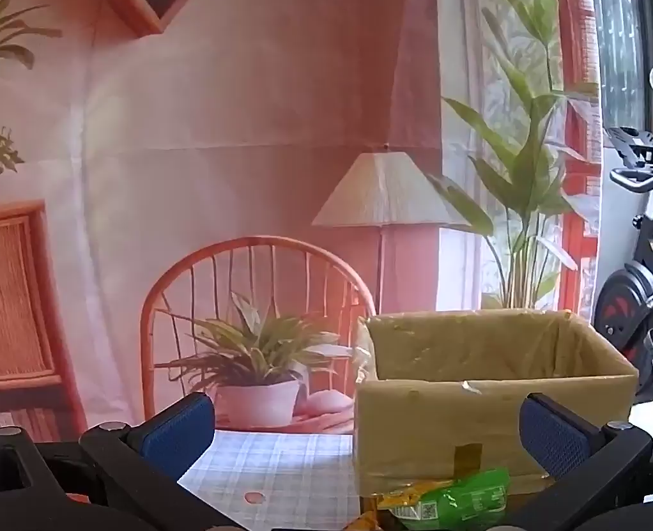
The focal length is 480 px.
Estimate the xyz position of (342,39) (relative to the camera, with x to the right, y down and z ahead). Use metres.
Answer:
(0.020, -0.353, 0.689)

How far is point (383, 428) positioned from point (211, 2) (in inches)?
24.83

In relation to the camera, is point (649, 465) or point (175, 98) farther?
point (175, 98)

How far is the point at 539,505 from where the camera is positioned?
6.3 cm

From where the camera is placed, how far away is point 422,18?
27.86 inches

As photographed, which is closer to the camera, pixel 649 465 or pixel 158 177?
pixel 649 465

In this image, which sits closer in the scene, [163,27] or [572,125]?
[163,27]

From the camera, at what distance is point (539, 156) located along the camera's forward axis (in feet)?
2.627

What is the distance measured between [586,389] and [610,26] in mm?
2098

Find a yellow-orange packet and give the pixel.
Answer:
(365, 521)

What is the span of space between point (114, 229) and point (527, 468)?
2.072ft

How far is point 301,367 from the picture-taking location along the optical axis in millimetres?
780

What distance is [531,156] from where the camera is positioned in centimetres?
79.7

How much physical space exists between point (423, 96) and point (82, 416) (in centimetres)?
77.2

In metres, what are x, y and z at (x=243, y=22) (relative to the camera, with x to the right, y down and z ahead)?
(-0.131, -0.366, 0.650)

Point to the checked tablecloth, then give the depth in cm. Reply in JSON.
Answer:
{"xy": [278, 473], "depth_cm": 60.4}

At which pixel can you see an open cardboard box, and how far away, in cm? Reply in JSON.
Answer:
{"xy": [496, 402], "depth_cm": 40.5}

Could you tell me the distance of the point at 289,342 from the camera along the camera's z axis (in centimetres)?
76.6

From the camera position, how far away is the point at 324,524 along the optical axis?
0.499m

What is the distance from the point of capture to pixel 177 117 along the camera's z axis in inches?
25.93

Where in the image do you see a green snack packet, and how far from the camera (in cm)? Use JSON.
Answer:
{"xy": [457, 501], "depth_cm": 36.8}
